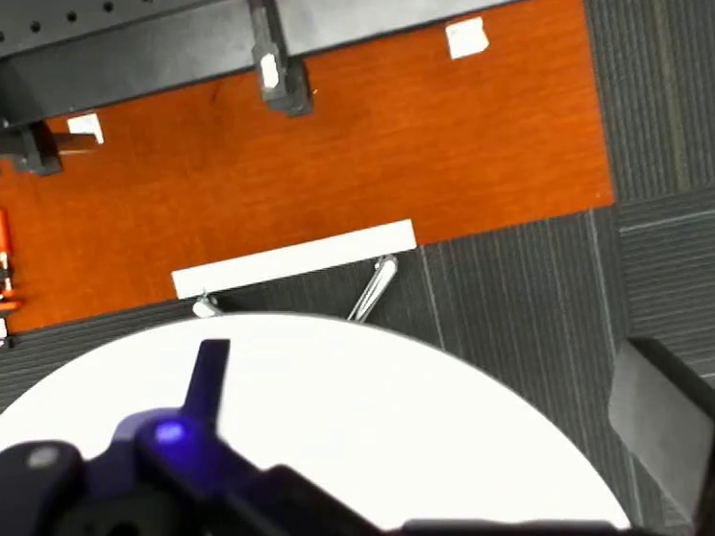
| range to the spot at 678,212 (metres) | 1.28 |
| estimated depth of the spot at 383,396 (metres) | 0.53 |
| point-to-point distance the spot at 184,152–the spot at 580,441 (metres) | 0.91 |
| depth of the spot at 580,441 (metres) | 1.35 |
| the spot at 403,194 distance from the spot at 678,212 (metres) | 0.47 |
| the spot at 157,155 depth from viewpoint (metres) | 1.27 |
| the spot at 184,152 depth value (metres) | 1.27 |
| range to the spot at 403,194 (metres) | 1.27 |
